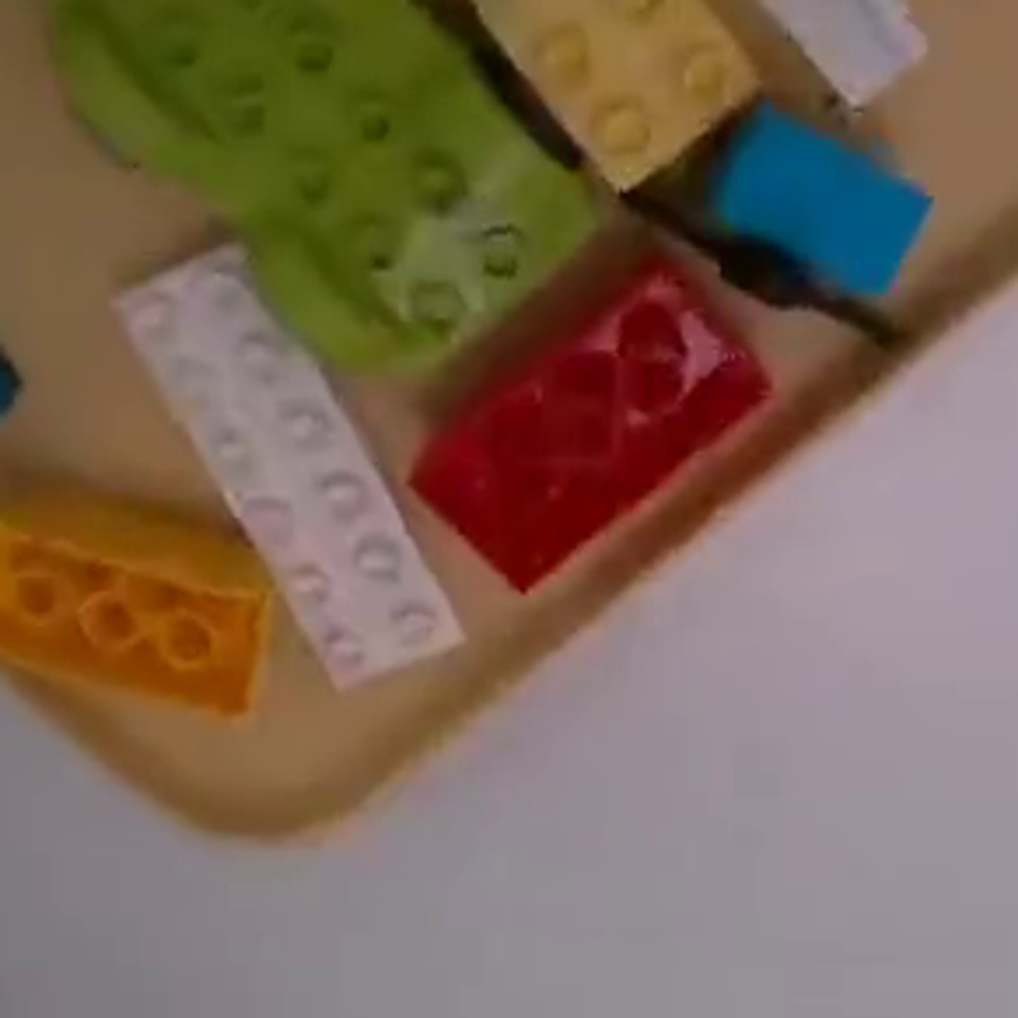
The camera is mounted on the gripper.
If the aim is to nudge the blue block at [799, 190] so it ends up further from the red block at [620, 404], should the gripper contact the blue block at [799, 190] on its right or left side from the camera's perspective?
Left.
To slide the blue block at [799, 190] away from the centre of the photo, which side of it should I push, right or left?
Left.
